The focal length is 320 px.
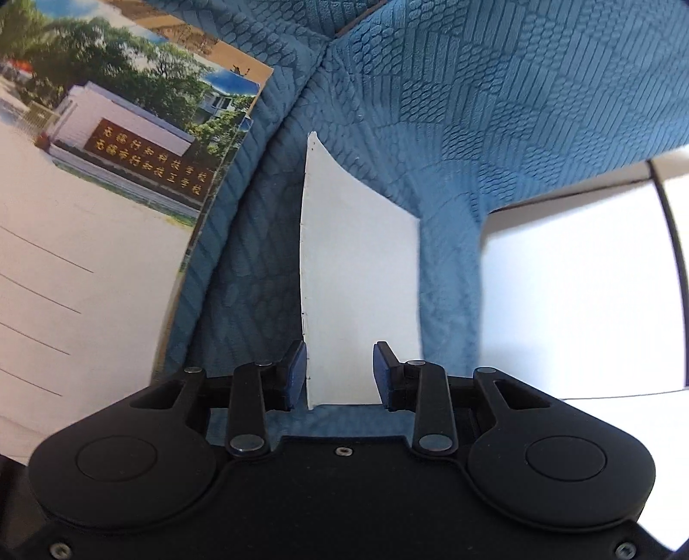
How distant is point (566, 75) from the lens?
253mm

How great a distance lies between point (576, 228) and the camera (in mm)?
456

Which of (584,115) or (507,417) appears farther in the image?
(584,115)

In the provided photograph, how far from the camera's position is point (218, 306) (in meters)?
0.174

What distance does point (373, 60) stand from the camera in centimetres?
29.0

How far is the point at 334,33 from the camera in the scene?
0.276 meters

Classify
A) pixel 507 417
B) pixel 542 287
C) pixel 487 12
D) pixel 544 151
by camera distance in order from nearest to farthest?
pixel 507 417 < pixel 487 12 < pixel 544 151 < pixel 542 287

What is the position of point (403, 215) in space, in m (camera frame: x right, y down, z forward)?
(0.061, -0.055, 0.308)

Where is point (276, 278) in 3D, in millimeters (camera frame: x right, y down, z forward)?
(-41, 4, 202)

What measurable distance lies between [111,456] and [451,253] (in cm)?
38.4

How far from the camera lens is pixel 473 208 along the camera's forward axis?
0.470 m

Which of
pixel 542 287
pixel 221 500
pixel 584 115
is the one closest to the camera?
pixel 221 500

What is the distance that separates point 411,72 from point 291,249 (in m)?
0.252

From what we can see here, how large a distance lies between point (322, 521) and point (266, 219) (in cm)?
18.4

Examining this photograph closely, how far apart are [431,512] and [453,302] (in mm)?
343

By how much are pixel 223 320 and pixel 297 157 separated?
0.129 m

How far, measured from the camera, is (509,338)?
48.3cm

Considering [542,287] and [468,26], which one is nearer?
[468,26]

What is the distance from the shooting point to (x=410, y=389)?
0.330ft

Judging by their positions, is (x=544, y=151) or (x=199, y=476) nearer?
(x=199, y=476)

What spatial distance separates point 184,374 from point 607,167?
0.557m

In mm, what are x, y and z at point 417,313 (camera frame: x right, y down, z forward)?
(73, 40, 302)

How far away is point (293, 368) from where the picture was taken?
0.106 meters
